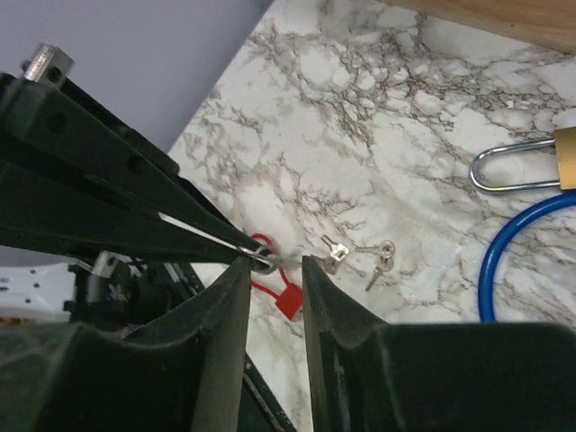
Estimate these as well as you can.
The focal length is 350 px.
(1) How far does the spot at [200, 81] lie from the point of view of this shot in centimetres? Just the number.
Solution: 68.6
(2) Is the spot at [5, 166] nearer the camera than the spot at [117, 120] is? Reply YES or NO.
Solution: YES.
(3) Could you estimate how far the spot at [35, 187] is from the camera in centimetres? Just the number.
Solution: 12.5
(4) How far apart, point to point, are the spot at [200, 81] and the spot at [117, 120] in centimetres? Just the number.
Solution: 56.1
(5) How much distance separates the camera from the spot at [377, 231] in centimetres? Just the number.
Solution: 38.8
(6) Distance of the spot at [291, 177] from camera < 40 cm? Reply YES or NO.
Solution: NO.
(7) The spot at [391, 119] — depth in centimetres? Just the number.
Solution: 42.0
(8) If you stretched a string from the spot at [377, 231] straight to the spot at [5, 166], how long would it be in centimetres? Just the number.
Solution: 33.3
